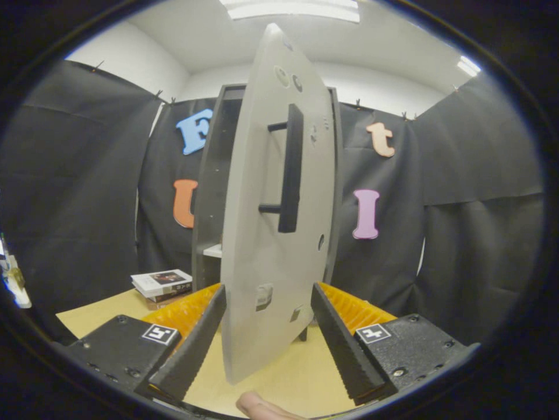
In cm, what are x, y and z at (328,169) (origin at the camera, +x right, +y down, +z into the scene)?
(11.9, -11.2, 44.0)

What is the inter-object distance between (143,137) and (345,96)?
1.547 meters

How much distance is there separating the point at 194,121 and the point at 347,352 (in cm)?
137.2

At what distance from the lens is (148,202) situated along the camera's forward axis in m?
0.935

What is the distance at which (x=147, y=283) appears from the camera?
21.03 inches

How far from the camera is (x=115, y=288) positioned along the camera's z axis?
2.281ft

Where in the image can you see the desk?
(289, 379)

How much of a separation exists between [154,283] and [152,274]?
0.098m

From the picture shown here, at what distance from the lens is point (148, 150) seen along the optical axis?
984 mm

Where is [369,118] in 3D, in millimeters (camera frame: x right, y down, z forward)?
(649, -743, 1100)

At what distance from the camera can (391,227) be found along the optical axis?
1.011 meters

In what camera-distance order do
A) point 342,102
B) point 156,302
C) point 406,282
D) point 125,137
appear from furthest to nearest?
point 342,102 → point 406,282 → point 125,137 → point 156,302

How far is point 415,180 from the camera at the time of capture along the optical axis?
102.2 cm

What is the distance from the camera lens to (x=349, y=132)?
3.576ft

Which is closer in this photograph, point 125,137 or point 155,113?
point 125,137

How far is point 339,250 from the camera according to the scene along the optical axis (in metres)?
1.008

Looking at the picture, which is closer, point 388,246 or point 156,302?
point 156,302

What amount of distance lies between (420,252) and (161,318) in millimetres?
1345
